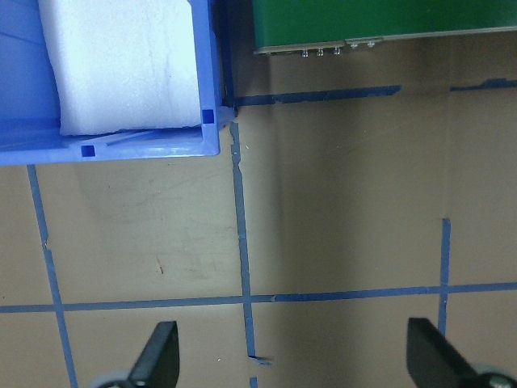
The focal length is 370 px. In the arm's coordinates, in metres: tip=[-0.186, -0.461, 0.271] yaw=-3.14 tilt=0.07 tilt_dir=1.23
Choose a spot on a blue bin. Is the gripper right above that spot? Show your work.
Blue bin: at (20, 77)
Where the gripper would land: (278, 201)
Error right in the image ≈ -0.237 m
Error up in the image ≈ 0.135 m
Image right, in the arm's axes = (cos(yaw), sin(yaw)) = (cos(-3.14), sin(-3.14)) = (-1.000, -0.002)
Image up, in the arm's axes = (-sin(yaw), cos(yaw)) = (0.002, -1.000)
Move = error right × image right + error up × image up = -0.237 × (-1.000, -0.002) + 0.135 × (0.002, -1.000) = (0.237, -0.135) m
Target = tip + move = (-0.186, -0.461) + (0.237, -0.135) = (0.051, -0.596) m
Length of the move = √(0.237² + (-0.135)²) = 0.273 m
Lined up (within 0.02 m)? 0.273 ≥ 0.02, so no
